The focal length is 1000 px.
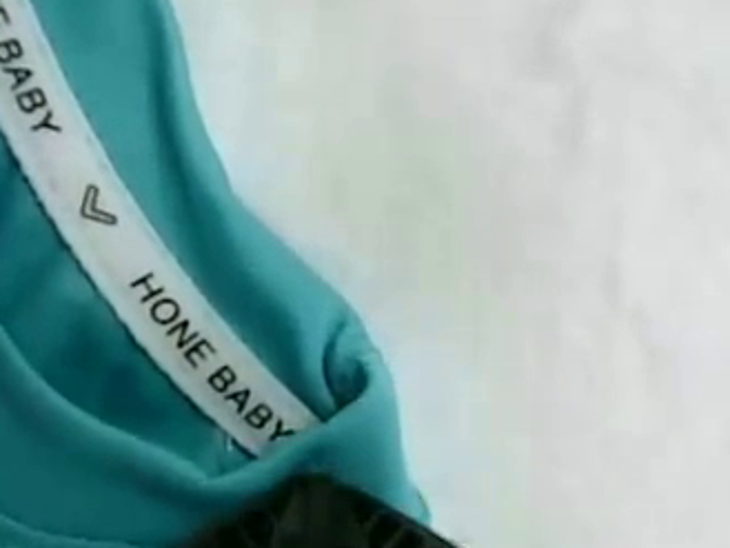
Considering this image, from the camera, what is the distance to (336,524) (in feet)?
0.376

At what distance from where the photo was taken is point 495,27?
4.98 inches

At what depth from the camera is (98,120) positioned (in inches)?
5.02

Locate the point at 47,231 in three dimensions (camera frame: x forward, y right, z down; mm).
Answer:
(128, -40, -5)

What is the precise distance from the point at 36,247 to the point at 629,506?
0.082m

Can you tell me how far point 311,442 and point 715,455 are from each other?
5.1 cm

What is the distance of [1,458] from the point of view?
12.6 centimetres

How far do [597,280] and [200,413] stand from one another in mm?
53

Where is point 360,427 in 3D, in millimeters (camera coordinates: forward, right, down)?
(120, -1, 18)

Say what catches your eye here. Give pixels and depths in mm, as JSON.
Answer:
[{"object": "teal shirt", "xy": [54, 433], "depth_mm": 125}]

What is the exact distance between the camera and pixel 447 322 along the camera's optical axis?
128 mm

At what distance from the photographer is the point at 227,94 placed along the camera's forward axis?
0.131 m

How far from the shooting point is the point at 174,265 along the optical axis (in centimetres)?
12.7

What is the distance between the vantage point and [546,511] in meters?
0.127
